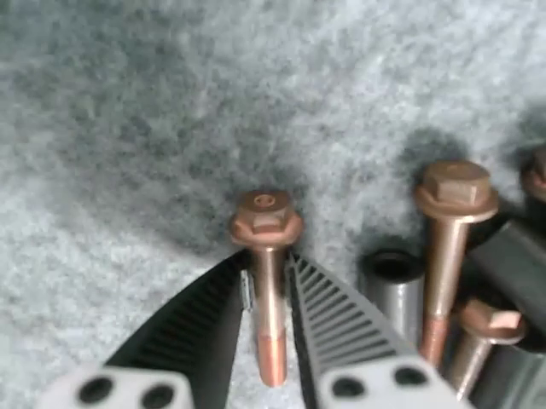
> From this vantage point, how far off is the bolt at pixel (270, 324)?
Maybe 12 cm.
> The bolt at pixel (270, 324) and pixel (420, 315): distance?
Looks like 5 cm.
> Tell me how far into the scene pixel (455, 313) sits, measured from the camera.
I'd say 12 cm.
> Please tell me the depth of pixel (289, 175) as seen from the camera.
It's roughly 11 cm from the lens.
